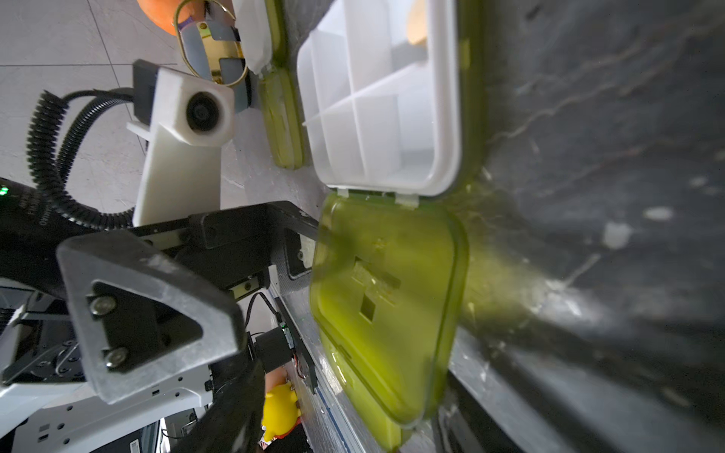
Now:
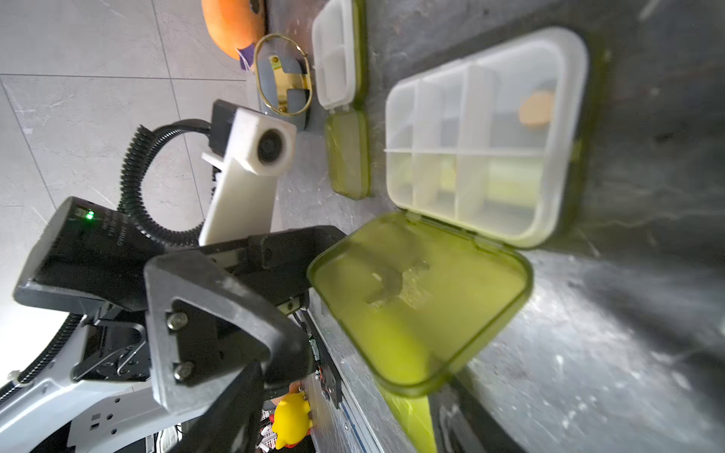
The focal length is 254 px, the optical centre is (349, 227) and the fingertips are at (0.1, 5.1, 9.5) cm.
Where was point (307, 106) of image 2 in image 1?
[243, 76]
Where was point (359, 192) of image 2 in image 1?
[293, 161]
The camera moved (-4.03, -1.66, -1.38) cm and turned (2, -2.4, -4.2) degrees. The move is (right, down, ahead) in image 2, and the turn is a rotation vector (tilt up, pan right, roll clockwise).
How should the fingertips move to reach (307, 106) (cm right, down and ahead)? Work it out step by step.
Match in image 1: (243, 76)
Lens distortion: small
Corrected for the turn = (243, 76) rotated by (-2, 2.4, 4.2) degrees = (268, 83)
Disparity in x = 268 − 307 = -39 px
Pixels from centre = 268 − 349 = -81 px
Depth = (focal length × move right − pixels from centre × move ahead) / disparity = (254 × (-4.03) − (-81) × (-1.38)) / (-39) = (-1023.62 − 111.78) / (-39) = -1135.4 / (-39) = 29.1 cm
Right of the camera ≈ -4.8 cm
Down from the camera ≈ -12.9 cm
From the fingertips = (right, down, depth) − fingertips = (-4.8, -12.9, 29.1) − (0.1, 5.1, 9.5) = (-4.9, -18.0, 19.6) cm
Between the fingers? no
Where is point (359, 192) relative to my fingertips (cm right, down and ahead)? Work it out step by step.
Match in image 1: (293, 161)
Lens distortion: small
Corrected for the turn = (293, 161) rotated by (-2, 2.4, 4.2) degrees = (309, 167)
Disparity in x = 309 − 359 = -50 px
Pixels from centre = 309 − 349 = -40 px
Depth = (focal length × move right − pixels from centre × move ahead) / disparity = (254 × (-4.03) − (-40) × (-1.38)) / (-50) = (-1023.62 − 55.2) / (-50) = -1078.82 / (-50) = 21.6 cm
Right of the camera ≈ 0.8 cm
Down from the camera ≈ -2.7 cm
From the fingertips = (right, down, depth) − fingertips = (0.8, -2.7, 21.6) − (0.1, 5.1, 9.5) = (0.7, -7.8, 12.1) cm
Between the fingers? no
